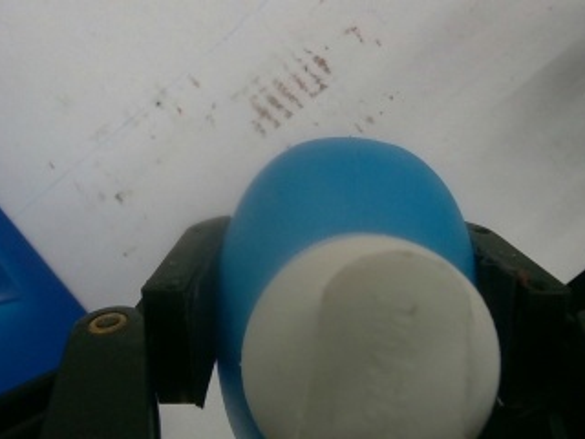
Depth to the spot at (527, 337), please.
7.3 cm.
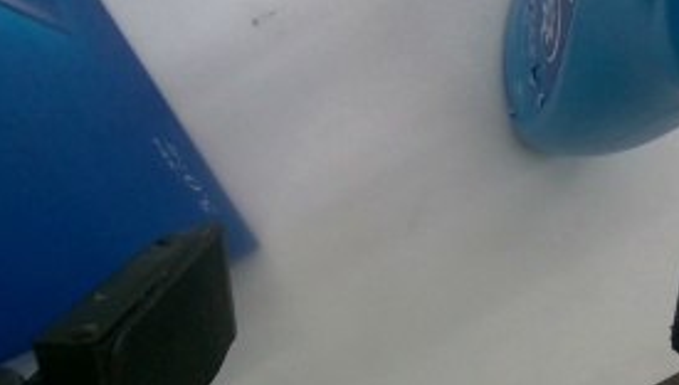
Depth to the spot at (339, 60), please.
22.8 cm.
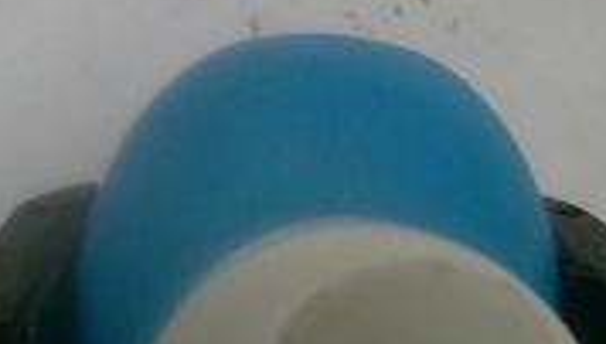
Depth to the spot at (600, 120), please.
24.7 cm.
